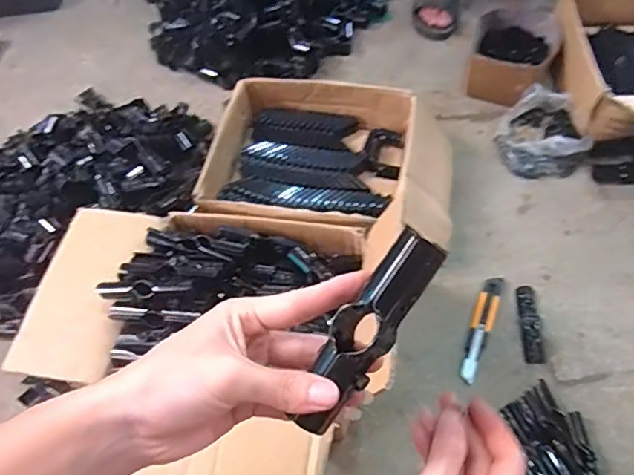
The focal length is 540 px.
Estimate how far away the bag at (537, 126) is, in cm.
104.5
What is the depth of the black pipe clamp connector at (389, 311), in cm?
32.3
